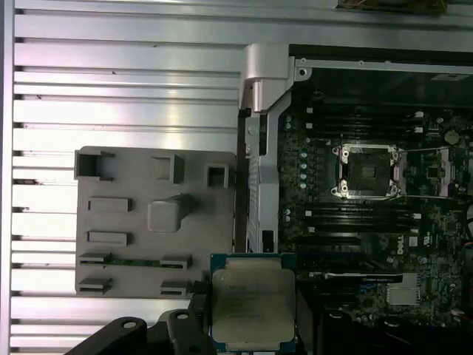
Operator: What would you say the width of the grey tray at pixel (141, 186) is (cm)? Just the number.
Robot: 21.7
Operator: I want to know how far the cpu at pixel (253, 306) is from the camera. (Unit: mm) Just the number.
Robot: 145
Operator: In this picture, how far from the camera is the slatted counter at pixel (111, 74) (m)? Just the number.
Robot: 0.408
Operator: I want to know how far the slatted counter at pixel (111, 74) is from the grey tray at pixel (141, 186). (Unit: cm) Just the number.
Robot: 16.3
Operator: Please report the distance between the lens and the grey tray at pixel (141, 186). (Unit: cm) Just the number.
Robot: 40.5
